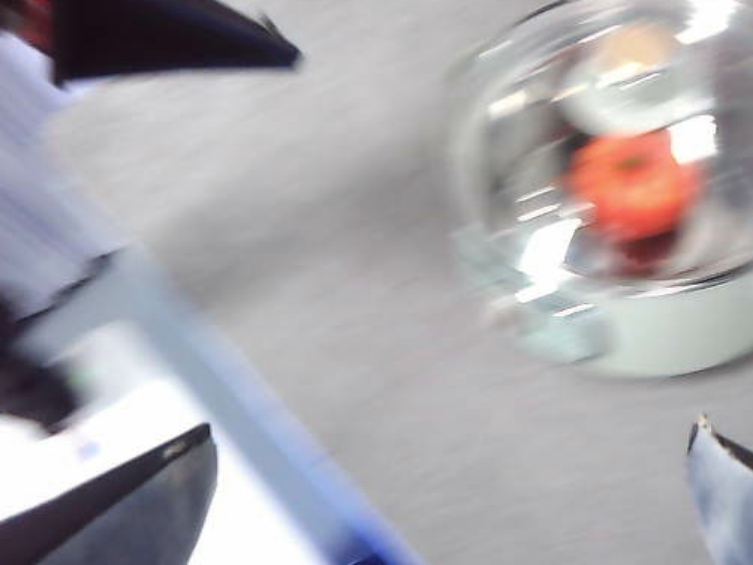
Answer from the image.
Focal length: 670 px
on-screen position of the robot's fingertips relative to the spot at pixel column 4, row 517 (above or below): above
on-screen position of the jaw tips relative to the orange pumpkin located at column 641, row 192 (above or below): below
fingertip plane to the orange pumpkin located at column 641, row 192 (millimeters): 320
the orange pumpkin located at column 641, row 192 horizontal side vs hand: right
